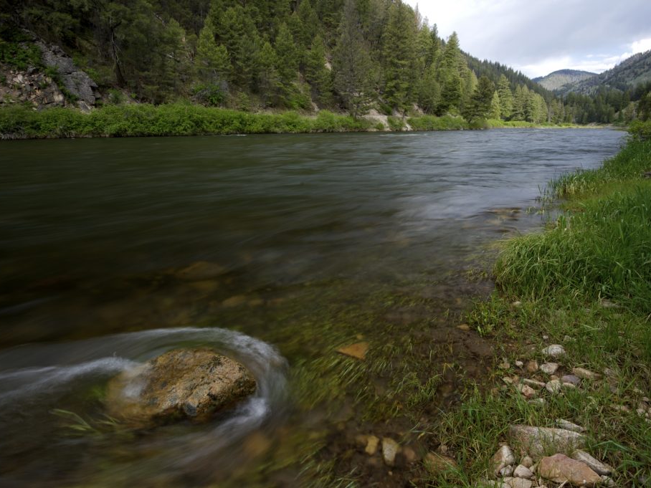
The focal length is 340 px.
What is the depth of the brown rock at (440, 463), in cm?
194.6
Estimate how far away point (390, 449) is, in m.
2.076
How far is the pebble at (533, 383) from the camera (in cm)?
237.7
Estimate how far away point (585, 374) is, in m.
2.383
